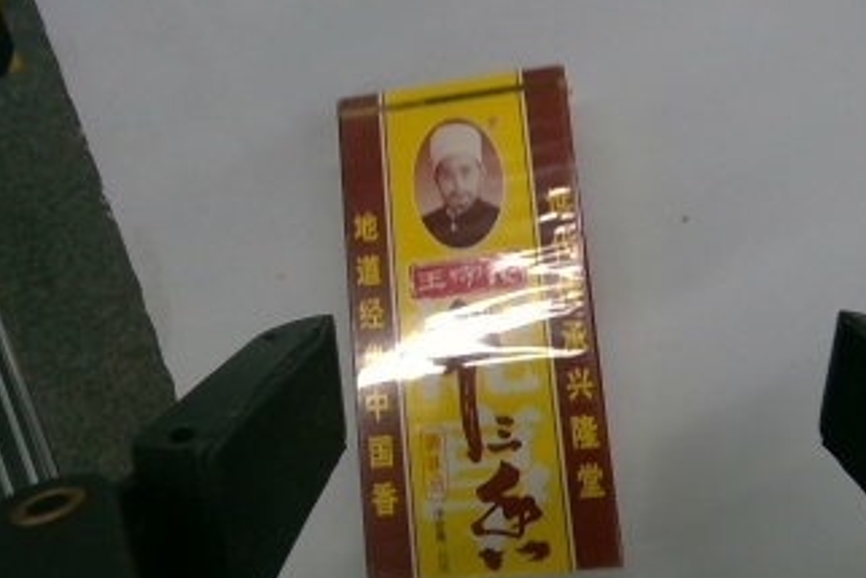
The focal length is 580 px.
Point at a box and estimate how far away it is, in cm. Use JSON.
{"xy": [480, 401], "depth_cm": 13.6}
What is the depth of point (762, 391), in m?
0.155
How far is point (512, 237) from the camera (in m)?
0.140
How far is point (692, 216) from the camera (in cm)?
16.2
